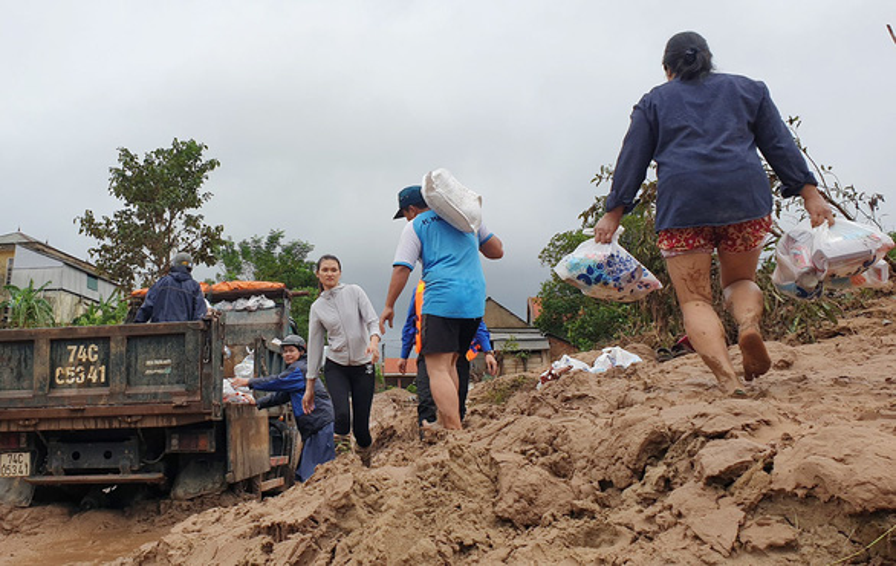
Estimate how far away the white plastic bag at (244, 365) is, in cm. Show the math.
Endpoints: (250, 351), (250, 377)
Physical size ≈ 29.2 cm
Size in pixels = 377 - 351 = 26 px
Focal length ≈ 770 px
Depth = focal length * physical size / size in pixels = 770 * 29.2 / 26 = 864.8 cm
